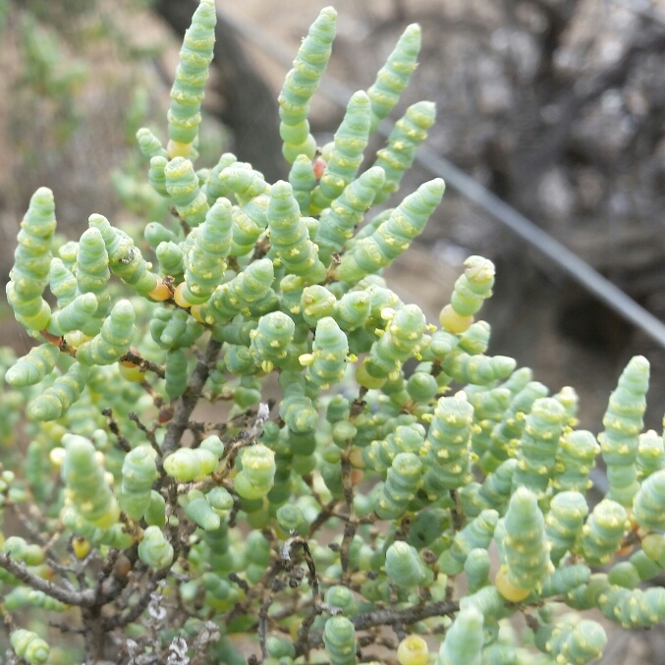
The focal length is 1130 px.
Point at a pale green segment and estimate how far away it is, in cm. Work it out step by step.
Location: (305, 85)
Endpoints: (288, 160), (325, 7)
Size in the image = √((325 − 288)² + (160 − 7)²) = 157 px
True size ≈ 2.3 cm
Depth = focal length × true size ÷ size in the image = 1130 × 2.3 ÷ 157 = 16.6 cm
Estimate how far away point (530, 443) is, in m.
0.147
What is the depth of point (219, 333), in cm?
16.3
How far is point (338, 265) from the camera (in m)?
0.163
